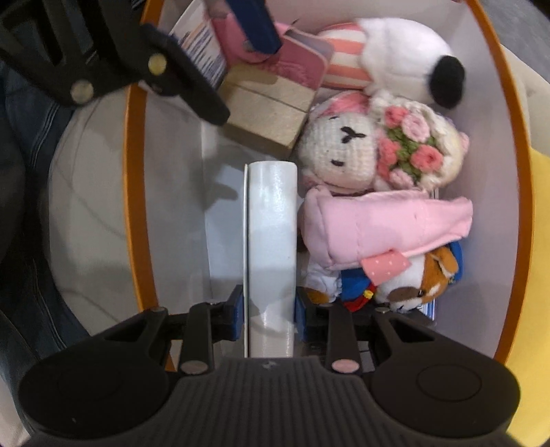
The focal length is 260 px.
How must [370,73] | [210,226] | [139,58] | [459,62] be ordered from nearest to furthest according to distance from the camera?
1. [139,58]
2. [459,62]
3. [370,73]
4. [210,226]

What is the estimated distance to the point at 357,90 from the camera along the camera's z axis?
0.163 metres

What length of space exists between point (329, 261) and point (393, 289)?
54mm

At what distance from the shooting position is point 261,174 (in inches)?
4.75

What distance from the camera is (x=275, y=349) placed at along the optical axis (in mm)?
120

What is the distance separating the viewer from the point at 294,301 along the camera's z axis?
123 mm

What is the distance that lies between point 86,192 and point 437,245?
33.7 centimetres

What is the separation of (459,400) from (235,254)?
192 mm

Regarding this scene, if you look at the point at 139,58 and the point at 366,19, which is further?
the point at 366,19

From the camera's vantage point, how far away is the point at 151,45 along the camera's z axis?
0.073 metres

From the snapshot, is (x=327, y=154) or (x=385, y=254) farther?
(x=327, y=154)

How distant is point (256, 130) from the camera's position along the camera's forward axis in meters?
0.156

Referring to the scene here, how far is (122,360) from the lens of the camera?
0.169 ft

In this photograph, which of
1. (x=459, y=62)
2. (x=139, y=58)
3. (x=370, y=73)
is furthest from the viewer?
(x=370, y=73)

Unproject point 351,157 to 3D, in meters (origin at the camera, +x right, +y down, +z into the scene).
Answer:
(0.047, -0.045, 0.147)

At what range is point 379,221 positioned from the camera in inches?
4.50

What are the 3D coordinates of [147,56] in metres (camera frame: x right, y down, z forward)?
(-0.050, -0.069, 0.075)

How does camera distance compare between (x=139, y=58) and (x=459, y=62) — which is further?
(x=459, y=62)

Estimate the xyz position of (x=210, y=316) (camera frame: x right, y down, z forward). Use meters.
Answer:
(-0.024, 0.032, 0.092)

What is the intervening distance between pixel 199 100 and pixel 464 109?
7.01 inches

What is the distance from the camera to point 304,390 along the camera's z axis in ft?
0.153

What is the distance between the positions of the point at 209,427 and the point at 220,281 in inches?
7.10

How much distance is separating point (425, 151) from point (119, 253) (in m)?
0.289
